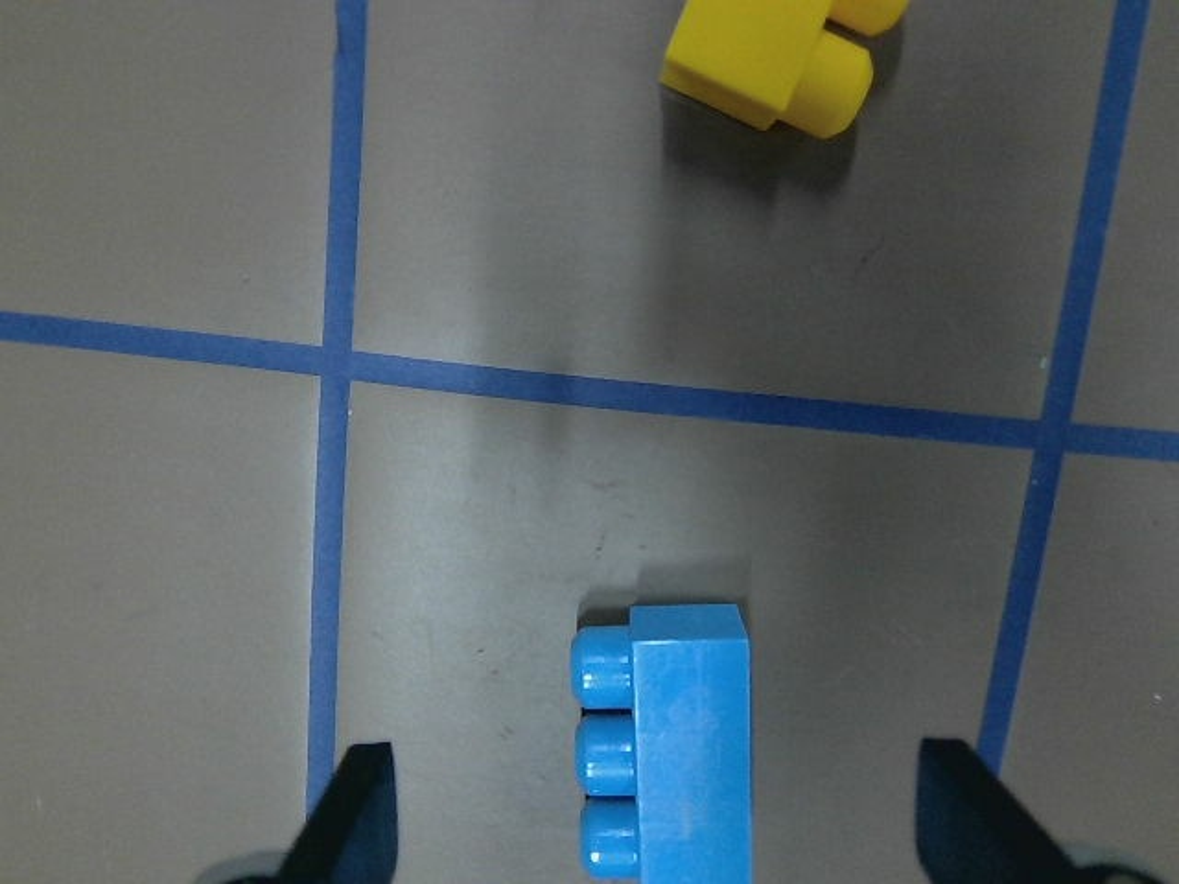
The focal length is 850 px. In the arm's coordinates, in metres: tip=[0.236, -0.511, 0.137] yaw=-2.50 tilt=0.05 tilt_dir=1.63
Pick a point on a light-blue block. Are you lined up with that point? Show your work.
Light-blue block: at (660, 682)
Going straight down, the gripper lands at: (643, 550)
Error right in the image ≈ 0.005 m
Error up in the image ≈ -0.036 m
Image right, in the arm's axes = (cos(yaw), sin(yaw)) = (cos(-2.50), sin(-2.50)) = (-0.801, -0.598)
Image up, in the arm's axes = (-sin(yaw), cos(yaw)) = (0.598, -0.801)
Move = error right × image right + error up × image up = 0.005 × (-0.801, -0.598) + (-0.036) × (0.598, -0.801) = (-0.026, 0.026) m
New position = tip + move = (0.236, -0.511) + (-0.026, 0.026) = (0.210, -0.485) m
Distance to move = √((-0.026)² + 0.026²) = 0.037 m
Lined up (within 0.02 m)? 0.037 ≥ 0.02, so no
